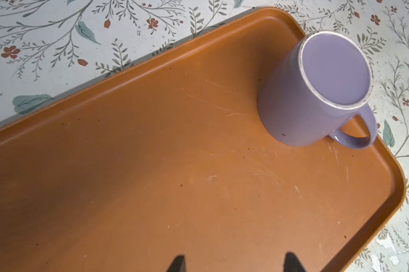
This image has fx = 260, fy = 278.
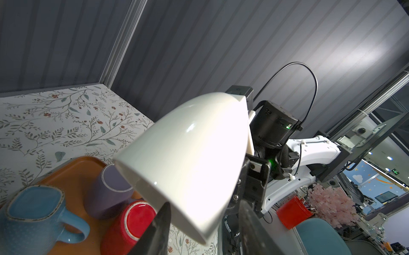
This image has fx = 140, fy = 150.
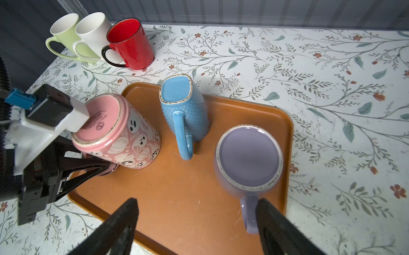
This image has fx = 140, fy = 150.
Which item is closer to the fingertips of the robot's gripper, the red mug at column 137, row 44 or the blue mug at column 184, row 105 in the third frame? The blue mug.
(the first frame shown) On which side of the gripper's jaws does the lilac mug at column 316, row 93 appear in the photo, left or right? Right.
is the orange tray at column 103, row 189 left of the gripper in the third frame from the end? Yes.
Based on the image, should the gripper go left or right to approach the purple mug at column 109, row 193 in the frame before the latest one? Left.
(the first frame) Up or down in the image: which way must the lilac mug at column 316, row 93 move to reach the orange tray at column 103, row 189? Down.
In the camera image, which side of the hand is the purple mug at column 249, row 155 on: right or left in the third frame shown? Right.
